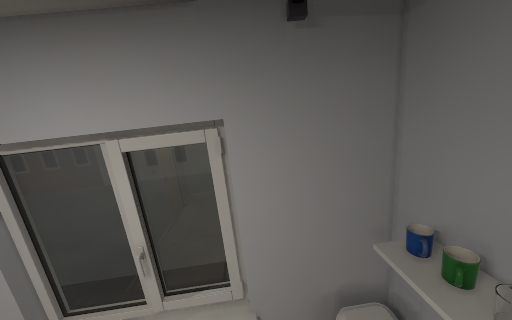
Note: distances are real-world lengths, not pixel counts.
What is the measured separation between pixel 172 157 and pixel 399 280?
254.8cm

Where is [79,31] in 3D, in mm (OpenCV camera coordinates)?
(-668, -487, 738)

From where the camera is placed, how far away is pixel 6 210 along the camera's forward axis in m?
0.948

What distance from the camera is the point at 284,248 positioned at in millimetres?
1013

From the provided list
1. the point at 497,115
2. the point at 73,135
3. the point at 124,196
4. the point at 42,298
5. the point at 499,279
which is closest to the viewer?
the point at 497,115

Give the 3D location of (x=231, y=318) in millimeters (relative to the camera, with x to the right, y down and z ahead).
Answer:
(-135, 874, 1073)

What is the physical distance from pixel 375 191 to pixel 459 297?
48.3cm

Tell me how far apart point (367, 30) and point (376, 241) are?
102.2 centimetres

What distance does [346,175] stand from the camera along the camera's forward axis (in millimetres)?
949

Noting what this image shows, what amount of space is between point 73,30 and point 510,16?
1372 millimetres

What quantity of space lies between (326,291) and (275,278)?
0.311 m

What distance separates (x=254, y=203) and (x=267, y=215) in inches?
3.64

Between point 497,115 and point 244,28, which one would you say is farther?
point 244,28

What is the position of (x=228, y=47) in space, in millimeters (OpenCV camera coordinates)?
(-111, -455, 787)

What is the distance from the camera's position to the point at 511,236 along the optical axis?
556mm

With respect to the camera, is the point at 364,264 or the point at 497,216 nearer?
the point at 497,216

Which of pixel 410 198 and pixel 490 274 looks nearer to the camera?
pixel 490 274

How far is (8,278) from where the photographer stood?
0.948 m

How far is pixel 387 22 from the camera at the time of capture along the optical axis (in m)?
0.811

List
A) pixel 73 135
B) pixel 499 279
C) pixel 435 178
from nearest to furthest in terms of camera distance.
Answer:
pixel 499 279 < pixel 435 178 < pixel 73 135

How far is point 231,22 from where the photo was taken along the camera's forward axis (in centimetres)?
76.9

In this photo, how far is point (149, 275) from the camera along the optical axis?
106.0 centimetres

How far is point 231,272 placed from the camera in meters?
1.095
